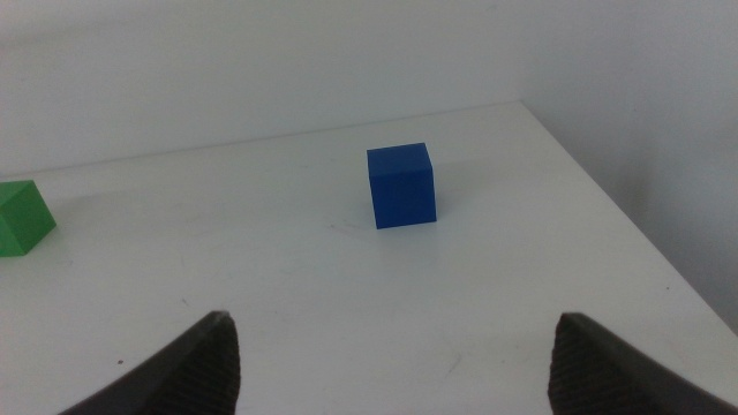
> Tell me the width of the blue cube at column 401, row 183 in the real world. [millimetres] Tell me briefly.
Around 51 mm across.
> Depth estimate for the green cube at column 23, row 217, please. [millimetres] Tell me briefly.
That's 469 mm.
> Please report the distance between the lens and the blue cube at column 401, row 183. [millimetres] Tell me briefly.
The camera is 412 mm from the blue cube at column 401, row 183.
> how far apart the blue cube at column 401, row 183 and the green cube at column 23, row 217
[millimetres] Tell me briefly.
It's about 341 mm.
